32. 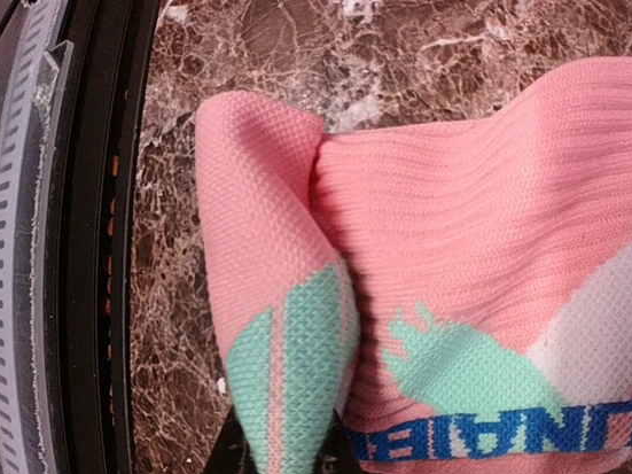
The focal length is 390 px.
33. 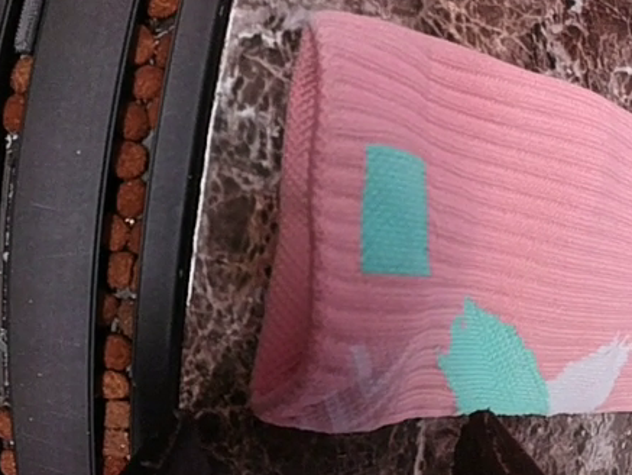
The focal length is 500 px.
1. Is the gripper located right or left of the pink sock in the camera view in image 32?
Left
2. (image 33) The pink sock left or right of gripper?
Right
